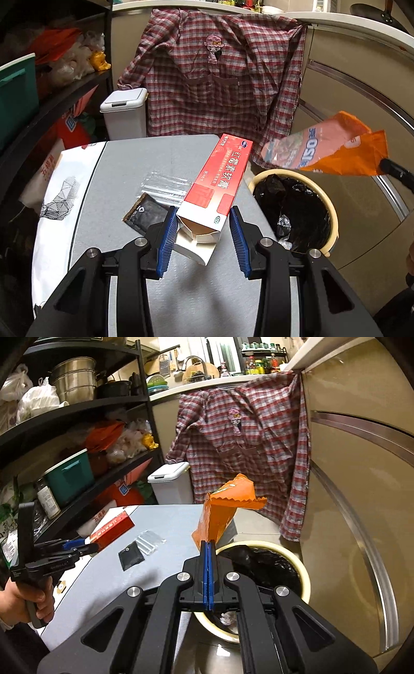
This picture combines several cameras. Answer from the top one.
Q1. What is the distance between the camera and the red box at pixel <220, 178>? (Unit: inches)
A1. 5.3 inches

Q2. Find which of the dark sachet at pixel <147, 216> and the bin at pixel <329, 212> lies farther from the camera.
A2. The bin

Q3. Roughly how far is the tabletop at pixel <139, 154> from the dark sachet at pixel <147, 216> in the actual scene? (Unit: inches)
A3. 7.6 inches

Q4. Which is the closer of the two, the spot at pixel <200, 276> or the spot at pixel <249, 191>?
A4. The spot at pixel <200, 276>

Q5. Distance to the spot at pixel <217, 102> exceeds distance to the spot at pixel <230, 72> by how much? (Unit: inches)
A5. 7.0 inches

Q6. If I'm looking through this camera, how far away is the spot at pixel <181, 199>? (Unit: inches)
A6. 12.6 inches

